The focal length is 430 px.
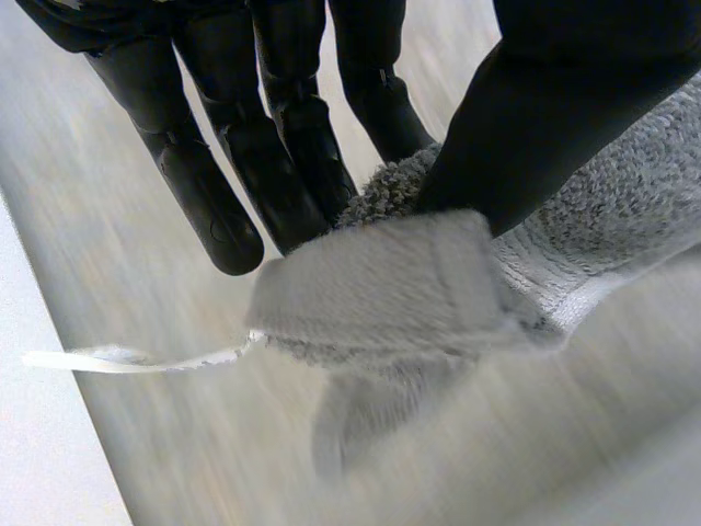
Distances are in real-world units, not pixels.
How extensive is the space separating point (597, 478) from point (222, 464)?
0.473 meters

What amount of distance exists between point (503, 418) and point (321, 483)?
25.2 cm

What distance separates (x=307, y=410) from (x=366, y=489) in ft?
0.423

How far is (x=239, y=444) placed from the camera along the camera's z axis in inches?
22.06

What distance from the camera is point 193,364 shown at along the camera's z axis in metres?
0.579

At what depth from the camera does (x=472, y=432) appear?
56.4 cm

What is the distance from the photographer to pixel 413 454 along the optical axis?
566mm

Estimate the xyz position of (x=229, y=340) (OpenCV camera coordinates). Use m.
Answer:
(-0.168, 0.101, 0.590)

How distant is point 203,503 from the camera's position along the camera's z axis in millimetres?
557

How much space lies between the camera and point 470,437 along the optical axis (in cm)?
56.5

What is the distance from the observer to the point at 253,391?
565 mm

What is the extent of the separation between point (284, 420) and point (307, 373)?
68 mm

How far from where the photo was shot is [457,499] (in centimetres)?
56.3

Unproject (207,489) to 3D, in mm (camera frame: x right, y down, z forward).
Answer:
(-188, 291, 558)
